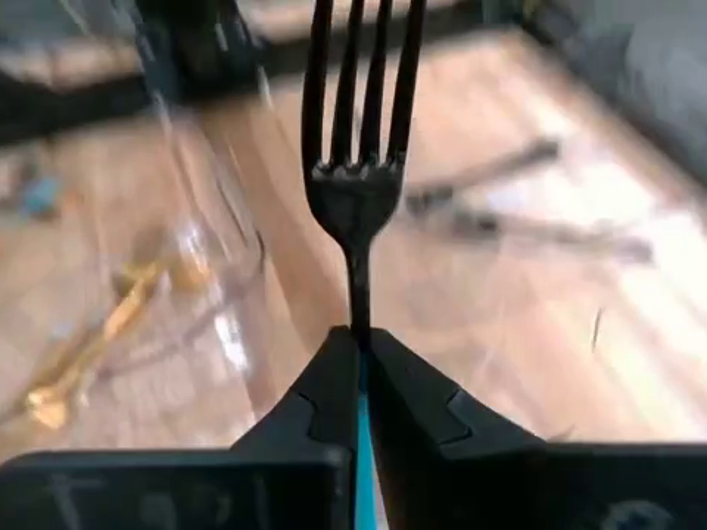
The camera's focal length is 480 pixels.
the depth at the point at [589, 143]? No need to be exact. 453 millimeters
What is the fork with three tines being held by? The fork actually has four tines, and it is held by a black gripper.
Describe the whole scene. A dark gripper holds a fork upright, with its tines pointing toward the top of the picture. Behind it is a blurry, light wood-coloured surface with a see-through object and a golden item on the left, and some dark, slender items on the right. A dark band runs across the upper left, and there is a grey area in the upper right corner.
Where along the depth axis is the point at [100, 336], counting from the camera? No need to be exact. 333 millimeters
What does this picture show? It shows a fork with a bit of teal on its handle gripped between two black jaws above a blurry wooden-looking surface with other items on it.
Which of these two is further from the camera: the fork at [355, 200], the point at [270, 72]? the point at [270, 72]
